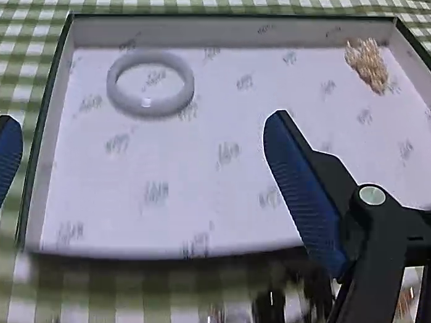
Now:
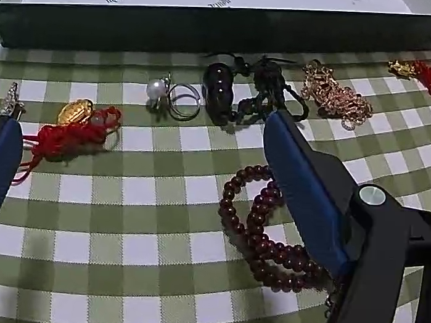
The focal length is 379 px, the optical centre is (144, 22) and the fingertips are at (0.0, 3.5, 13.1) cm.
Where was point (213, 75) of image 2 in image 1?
[266, 305]
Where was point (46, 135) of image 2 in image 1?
out of view
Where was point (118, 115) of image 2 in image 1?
out of view
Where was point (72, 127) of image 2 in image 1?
out of view
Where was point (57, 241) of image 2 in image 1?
out of view
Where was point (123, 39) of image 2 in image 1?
[167, 259]
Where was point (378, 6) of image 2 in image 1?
[428, 163]
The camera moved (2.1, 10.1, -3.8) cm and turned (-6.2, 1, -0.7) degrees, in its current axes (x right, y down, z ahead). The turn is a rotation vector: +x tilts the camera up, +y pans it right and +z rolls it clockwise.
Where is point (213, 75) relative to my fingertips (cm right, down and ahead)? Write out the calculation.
In image 1: (266, 305)
Lens distortion: too large to triangulate
Estimated depth ~ 20.0 cm
Right of the camera = (x - centre x) * depth / focal length = (213 - 144) * 20.0 / 379 = 3.6 cm
Down from the camera = (y - centre y) * depth / focal length = (75 - 22) * 20.0 / 379 = 2.8 cm
From the fingertips = (right, down, depth) - fingertips = (3.6, 2.8, 20.0) - (0.0, 3.5, 13.1) = (3.6, -0.7, 6.9) cm
Would the fingertips close on that exact spot? no
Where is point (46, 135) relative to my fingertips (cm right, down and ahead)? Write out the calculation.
In image 1: out of view, so can't triangulate
Estimated depth ~ 17.0 cm
Right of the camera ~ -4.6 cm
Down from the camera ~ 5.4 cm
From the fingertips = (right, down, depth) - fingertips = (-4.6, 5.4, 17.0) - (0.0, 3.5, 13.1) = (-4.6, 1.9, 3.9) cm
Would the fingertips close on that exact spot? no
